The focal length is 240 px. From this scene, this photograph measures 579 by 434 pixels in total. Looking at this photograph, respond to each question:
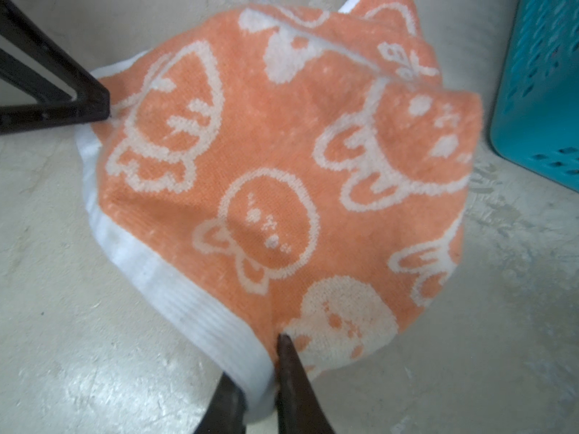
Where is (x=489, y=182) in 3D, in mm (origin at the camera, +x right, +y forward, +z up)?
(130, 175, 21)

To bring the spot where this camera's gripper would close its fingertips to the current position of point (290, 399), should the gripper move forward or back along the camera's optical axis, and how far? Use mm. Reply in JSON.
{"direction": "back", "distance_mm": 28}

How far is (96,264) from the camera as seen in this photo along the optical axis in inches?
4.91

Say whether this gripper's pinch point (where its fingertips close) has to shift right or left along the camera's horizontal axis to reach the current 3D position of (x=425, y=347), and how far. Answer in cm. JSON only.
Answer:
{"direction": "right", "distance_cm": 8.7}

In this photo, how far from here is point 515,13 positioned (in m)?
0.207

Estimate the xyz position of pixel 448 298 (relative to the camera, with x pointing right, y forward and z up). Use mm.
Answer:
(93, 156, -45)

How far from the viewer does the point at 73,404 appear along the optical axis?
0.113 meters

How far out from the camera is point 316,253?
0.418ft

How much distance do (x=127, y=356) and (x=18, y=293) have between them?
0.066 meters

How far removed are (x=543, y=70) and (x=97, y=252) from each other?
10.31 inches

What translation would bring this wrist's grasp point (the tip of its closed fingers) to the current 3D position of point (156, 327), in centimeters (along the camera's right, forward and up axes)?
(-6.1, 3.1, -0.6)

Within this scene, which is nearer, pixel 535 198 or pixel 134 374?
pixel 134 374

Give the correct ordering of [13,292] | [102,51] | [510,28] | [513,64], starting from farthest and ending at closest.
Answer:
1. [510,28]
2. [513,64]
3. [102,51]
4. [13,292]

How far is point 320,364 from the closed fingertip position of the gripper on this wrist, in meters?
0.046

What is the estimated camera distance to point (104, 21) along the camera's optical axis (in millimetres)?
150

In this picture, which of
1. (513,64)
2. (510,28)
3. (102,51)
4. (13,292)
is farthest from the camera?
(510,28)

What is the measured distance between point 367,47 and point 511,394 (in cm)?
20.3

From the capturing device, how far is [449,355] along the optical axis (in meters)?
0.150

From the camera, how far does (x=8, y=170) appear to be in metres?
0.125

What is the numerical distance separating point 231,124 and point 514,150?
174mm

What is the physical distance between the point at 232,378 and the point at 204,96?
12.2 centimetres

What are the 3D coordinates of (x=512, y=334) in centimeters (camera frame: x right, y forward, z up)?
(13.0, 15.9, -6.4)

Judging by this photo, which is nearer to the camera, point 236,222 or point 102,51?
point 236,222

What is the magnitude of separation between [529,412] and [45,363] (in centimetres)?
26.1

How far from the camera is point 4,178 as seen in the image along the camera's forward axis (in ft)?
0.406

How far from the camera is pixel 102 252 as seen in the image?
0.414 feet
